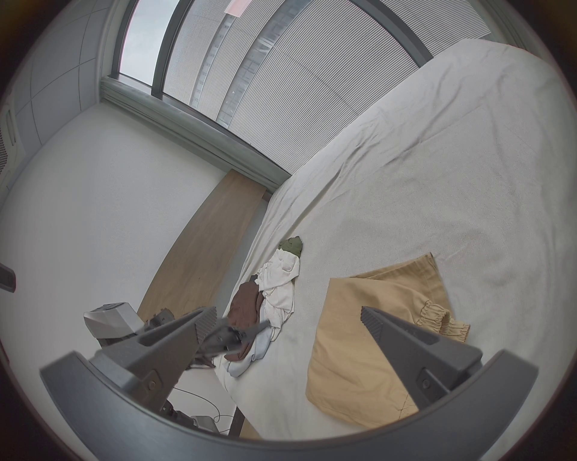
Which lies at the greater depth: the point at (x=265, y=250) or the point at (x=206, y=258)? point at (x=206, y=258)
What distance separates the point at (x=402, y=117) from the camera? Give it in cm. 40.8
What's the range from the camera to the point at (x=262, y=263)? Give it in cm. 77.2
If I'm looking through this camera, how far away is the point at (x=333, y=243)? Give it in cm. 42.3
What's the spatial distance between the point at (x=265, y=250) and the point at (x=333, y=243)? Give it in cm. 48.2
